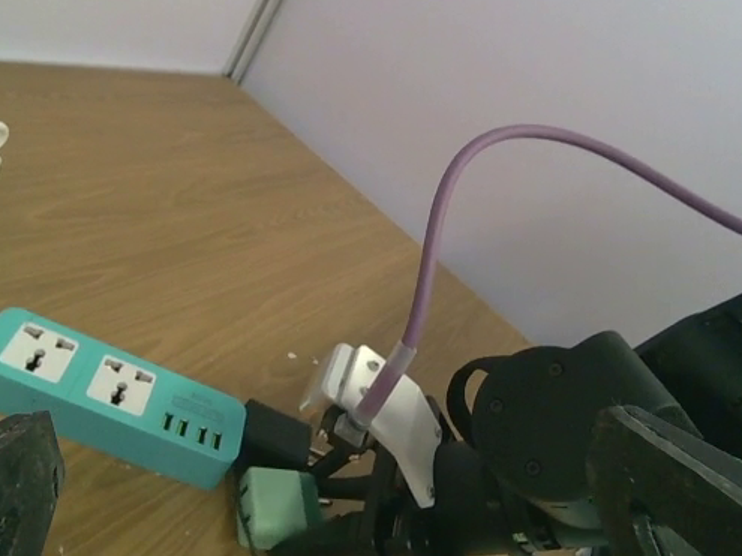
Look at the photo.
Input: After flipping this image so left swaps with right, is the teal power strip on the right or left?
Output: right
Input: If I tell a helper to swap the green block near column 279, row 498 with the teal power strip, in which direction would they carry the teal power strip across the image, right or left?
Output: right
